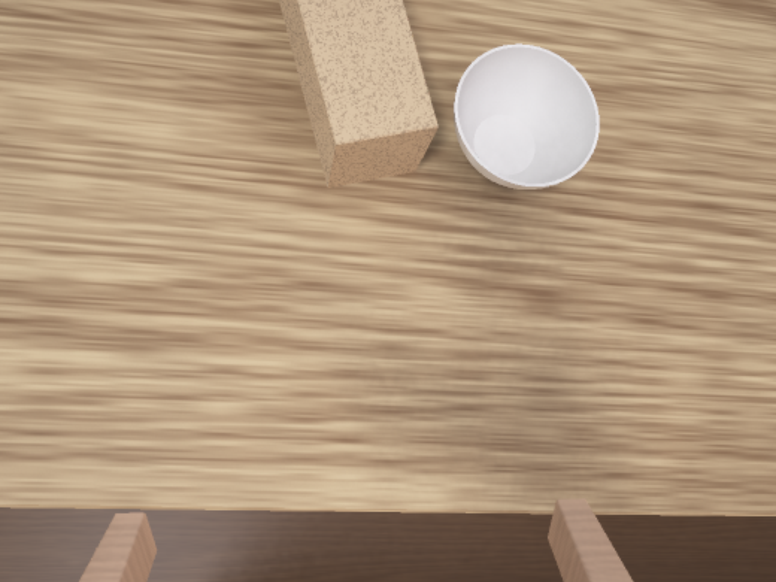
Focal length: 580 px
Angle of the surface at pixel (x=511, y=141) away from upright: 90°
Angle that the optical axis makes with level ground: 73°
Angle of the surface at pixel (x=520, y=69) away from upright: 27°
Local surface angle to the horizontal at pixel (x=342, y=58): 0°
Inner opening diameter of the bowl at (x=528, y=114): 85 mm
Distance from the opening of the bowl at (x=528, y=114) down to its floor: 36 mm
